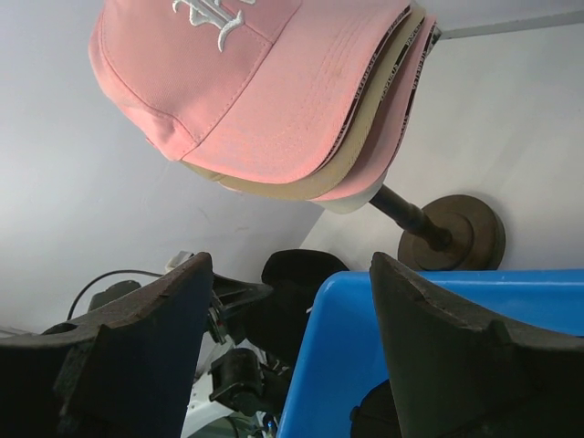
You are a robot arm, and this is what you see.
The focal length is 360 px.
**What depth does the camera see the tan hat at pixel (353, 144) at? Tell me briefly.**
About 20.1 centimetres from the camera.

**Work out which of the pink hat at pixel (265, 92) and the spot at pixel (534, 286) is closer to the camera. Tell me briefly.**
The pink hat at pixel (265, 92) is closest.

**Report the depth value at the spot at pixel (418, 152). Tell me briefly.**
Its depth is about 66.1 centimetres.

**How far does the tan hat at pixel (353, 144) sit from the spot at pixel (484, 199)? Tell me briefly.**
roughly 38.9 centimetres

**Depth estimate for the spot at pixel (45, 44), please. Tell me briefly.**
Depth: 58.1 centimetres.

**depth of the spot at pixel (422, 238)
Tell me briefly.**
Its depth is about 49.2 centimetres.

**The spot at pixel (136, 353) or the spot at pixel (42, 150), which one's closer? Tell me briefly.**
The spot at pixel (136, 353) is closer.

